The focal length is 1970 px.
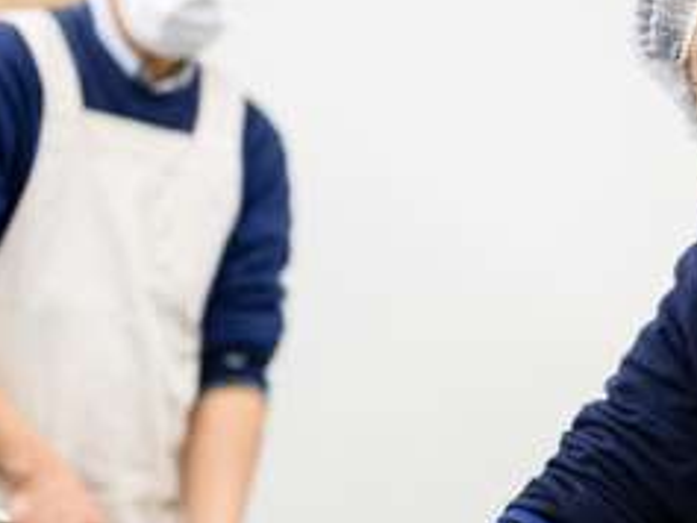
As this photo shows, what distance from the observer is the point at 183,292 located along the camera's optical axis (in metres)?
2.24

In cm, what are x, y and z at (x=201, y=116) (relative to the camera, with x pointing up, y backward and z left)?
(16, -227, 16)

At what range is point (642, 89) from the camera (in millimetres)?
3121

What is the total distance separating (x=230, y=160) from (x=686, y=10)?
0.90 m

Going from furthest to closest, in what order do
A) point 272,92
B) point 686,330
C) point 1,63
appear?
point 272,92 > point 1,63 > point 686,330

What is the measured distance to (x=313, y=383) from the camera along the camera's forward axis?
2.92 metres

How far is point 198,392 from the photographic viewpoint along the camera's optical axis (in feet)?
7.55

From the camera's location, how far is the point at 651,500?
1467 mm

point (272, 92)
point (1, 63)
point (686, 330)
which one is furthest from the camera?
point (272, 92)

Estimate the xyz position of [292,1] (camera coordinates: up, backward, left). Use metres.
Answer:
(0.38, -2.93, 0.08)

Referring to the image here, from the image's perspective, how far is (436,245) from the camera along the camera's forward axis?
2991 mm

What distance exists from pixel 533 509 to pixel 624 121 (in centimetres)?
173

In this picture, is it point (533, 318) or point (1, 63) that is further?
point (533, 318)

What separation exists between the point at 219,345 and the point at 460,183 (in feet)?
2.64

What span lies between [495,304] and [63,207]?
1.01 m

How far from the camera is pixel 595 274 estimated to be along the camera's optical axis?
309cm

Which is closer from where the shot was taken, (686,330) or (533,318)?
(686,330)

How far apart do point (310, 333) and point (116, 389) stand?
759 millimetres

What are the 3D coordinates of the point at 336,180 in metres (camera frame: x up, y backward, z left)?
(0.12, -2.94, 0.02)

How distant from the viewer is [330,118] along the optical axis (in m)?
2.93

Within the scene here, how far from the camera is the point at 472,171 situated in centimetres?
302

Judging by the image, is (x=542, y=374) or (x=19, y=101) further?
(x=542, y=374)

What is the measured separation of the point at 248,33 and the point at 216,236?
0.71 meters
